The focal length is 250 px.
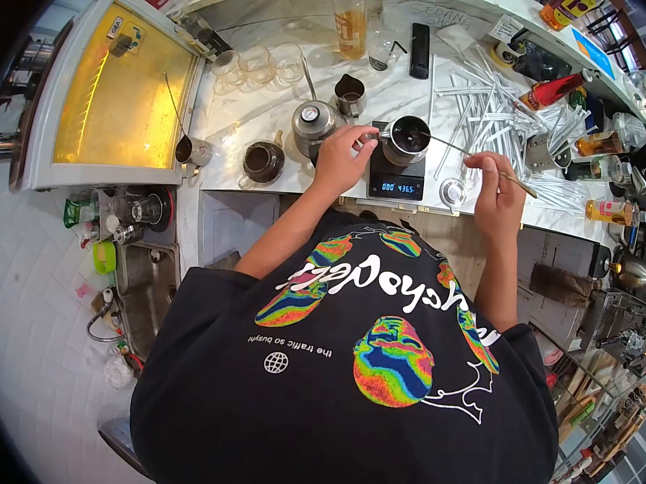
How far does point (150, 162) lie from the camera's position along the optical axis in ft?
1.637

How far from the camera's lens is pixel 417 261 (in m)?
0.327

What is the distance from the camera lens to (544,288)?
76.6cm

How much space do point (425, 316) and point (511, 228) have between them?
164 millimetres

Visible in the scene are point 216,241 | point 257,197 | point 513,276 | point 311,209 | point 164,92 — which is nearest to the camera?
point 513,276

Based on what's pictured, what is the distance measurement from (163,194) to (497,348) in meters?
0.833

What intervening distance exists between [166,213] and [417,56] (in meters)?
0.831

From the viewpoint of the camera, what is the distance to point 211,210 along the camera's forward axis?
2.351ft

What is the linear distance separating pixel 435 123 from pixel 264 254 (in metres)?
0.509

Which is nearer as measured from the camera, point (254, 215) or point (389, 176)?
point (389, 176)

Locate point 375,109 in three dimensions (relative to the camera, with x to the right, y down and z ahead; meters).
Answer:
(0.123, -0.331, 0.546)

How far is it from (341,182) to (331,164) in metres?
0.034

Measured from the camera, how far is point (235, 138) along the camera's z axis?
60.2 cm

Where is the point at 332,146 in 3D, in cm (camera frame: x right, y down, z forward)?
(1.3, -15.7, 38.6)

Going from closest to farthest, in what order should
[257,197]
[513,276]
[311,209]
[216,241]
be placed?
[513,276] → [311,209] → [216,241] → [257,197]

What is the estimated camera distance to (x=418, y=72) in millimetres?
497

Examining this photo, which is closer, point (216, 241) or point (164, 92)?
point (164, 92)

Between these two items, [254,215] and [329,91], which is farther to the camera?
[254,215]

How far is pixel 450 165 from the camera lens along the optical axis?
545mm

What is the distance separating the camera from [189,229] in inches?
25.92

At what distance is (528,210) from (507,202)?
44.8 centimetres

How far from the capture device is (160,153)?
508mm

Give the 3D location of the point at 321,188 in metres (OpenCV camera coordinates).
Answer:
(-0.004, -0.086, 0.394)
